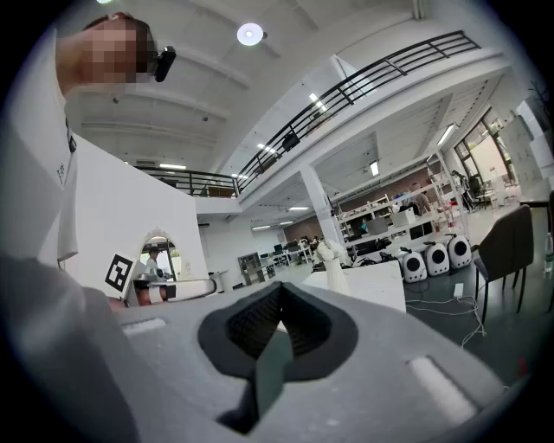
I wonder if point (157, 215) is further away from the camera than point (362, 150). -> Nope
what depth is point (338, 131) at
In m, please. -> I'd say 1.93m.
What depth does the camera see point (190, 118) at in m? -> The camera is 3.65m from point (190, 118).
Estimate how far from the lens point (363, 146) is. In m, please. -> 2.53m.
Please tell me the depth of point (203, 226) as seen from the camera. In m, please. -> That's 4.03m.
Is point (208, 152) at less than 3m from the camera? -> Nope
